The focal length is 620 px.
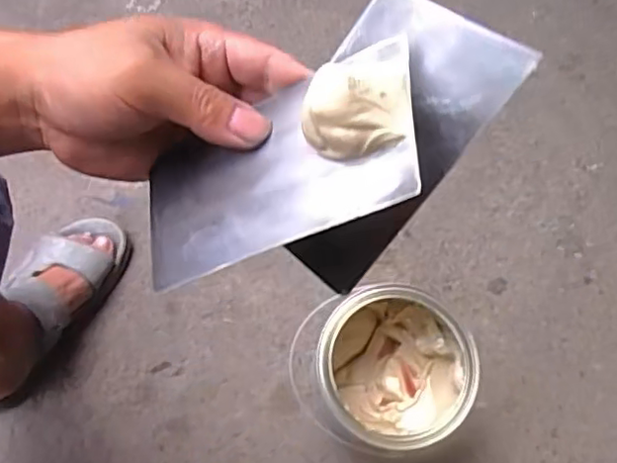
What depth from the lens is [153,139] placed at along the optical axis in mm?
288

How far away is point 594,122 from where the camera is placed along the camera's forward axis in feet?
2.93

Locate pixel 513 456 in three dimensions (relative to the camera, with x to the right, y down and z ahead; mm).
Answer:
(241, 264, 726)

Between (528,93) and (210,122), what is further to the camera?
(528,93)

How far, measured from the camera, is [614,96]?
0.92 meters

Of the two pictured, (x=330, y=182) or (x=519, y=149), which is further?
(x=519, y=149)

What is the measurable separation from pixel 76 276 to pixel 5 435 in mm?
202

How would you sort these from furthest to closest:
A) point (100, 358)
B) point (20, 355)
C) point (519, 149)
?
point (519, 149), point (100, 358), point (20, 355)

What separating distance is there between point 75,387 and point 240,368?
199 mm

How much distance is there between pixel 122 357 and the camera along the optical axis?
0.76 metres

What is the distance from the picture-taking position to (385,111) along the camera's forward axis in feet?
0.80

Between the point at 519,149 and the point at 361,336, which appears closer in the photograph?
the point at 361,336

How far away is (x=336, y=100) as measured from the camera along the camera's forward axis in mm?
239

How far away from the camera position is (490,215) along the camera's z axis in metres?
0.84

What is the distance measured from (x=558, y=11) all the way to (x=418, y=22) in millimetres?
799

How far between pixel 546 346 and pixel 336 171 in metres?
0.62

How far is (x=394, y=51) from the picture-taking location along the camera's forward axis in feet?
0.86

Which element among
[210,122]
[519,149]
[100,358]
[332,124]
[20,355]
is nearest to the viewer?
[332,124]

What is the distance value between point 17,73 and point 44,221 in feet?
1.90

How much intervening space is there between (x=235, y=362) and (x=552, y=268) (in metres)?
0.43

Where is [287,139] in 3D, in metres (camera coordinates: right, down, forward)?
(-0.009, -0.040, 0.271)

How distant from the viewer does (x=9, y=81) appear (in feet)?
0.91

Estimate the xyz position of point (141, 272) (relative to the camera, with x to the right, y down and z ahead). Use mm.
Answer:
(-213, 52, 790)
